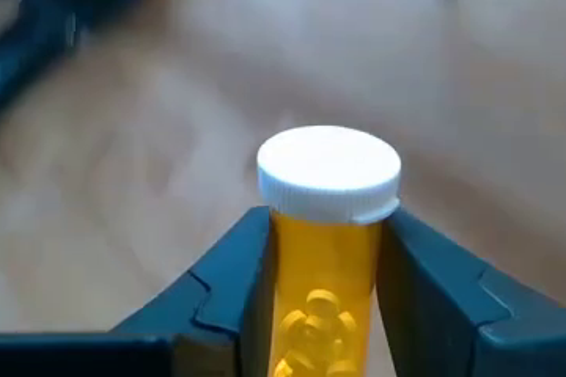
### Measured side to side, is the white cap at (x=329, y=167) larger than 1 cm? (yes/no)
yes

